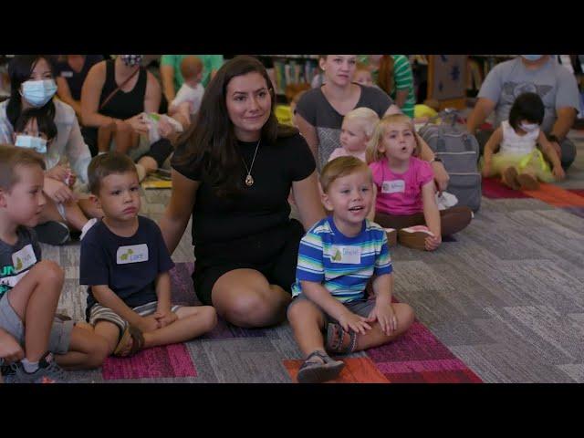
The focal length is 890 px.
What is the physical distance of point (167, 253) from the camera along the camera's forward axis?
294 centimetres

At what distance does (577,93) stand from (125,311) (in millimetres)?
4243

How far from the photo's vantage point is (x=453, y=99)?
8.90 meters

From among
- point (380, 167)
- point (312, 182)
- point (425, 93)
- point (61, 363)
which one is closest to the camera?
point (61, 363)

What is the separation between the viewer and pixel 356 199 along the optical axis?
9.16ft

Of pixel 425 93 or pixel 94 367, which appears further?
pixel 425 93

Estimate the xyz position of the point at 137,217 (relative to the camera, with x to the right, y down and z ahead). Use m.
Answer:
(-0.51, 0.00, 2.92)

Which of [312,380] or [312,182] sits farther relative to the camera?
[312,182]

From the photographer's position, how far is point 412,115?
6.36 meters

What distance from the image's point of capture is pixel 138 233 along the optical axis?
288 cm

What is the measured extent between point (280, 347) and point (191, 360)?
12.1 inches

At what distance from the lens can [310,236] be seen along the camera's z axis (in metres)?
2.86

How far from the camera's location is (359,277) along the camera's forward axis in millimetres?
2910

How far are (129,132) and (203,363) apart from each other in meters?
2.92

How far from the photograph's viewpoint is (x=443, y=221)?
4250mm

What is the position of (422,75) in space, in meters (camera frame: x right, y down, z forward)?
(1.29, -1.41, 8.76)

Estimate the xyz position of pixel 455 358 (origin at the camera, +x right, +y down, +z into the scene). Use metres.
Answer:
(0.53, 0.45, 2.86)

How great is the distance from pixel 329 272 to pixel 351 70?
1.84 m

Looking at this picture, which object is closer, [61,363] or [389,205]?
[61,363]

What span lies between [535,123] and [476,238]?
5.29ft

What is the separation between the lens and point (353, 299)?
296cm

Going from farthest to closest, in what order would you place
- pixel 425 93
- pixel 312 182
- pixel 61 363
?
pixel 425 93 > pixel 312 182 > pixel 61 363

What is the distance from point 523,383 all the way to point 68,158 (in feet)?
8.38
